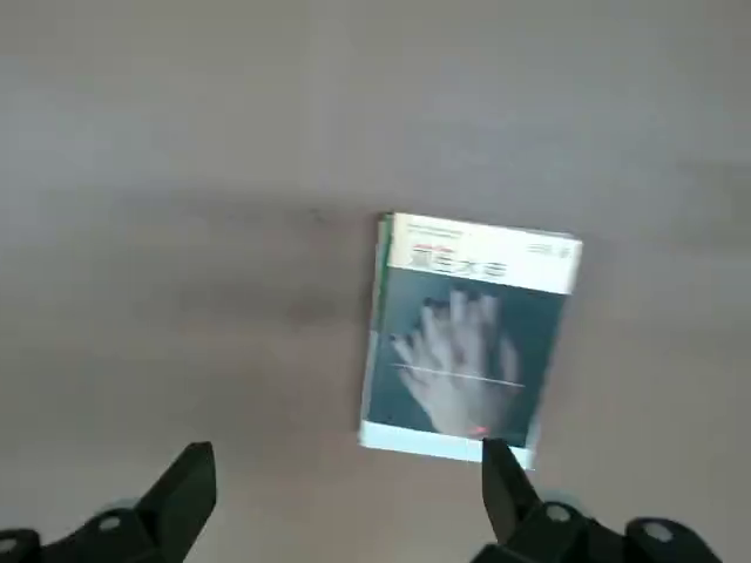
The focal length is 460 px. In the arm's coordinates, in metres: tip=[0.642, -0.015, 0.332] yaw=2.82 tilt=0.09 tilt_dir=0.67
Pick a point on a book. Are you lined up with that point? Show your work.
Book: pixel (471, 296)
Where the gripper would land: (383, 285)
Gap right in the image ≈ 0.082 m
Gap up in the image ≈ -0.009 m
Image right, in the arm's axes = (cos(yaw), sin(yaw)) = (cos(2.82), sin(2.82)) = (-0.949, 0.316)
Image up, in the arm's axes = (-sin(yaw), cos(yaw)) = (-0.316, -0.949)
Move = gap right × image right + gap up × image up = 0.082 × (-0.949, 0.316) + (-0.009) × (-0.316, -0.949) = (-0.075, 0.034) m
New position = tip + move = (0.642, -0.015) + (-0.075, 0.034) = (0.567, 0.019) m
Length of the move = √((-0.075)² + 0.034²) = 0.082 m
Lined up (within 0.02 m)? 0.082 ≥ 0.02, so no
